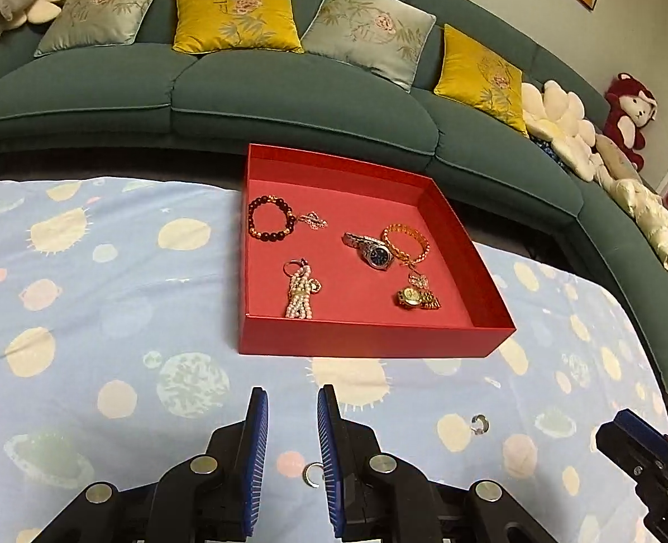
depth of the surface at column 339, row 353
(1) 85.2cm (2) 47.1cm (3) 26.1cm (4) 14.4cm
=> 3
Which one is more distant from the lens: the surface at column 479, row 329 or the surface at column 192, row 60?
(1) the surface at column 479, row 329 (2) the surface at column 192, row 60
=> 2
Could you check which is nearer to the camera, the surface at column 533, row 394 or the surface at column 432, row 199?
(1) the surface at column 432, row 199 (2) the surface at column 533, row 394
=> 2
Camera distance of the surface at column 507, row 120?
(1) 113.9cm (2) 65.9cm
=> 1
How far are the surface at column 479, row 329 and the surface at column 432, row 199 from each other?
(1) 5.3cm (2) 10.7cm (3) 43.6cm (4) 21.6cm
=> 4
i need the depth for the surface at column 182, row 490
(1) 9.5cm (2) 5.8cm
=> 2
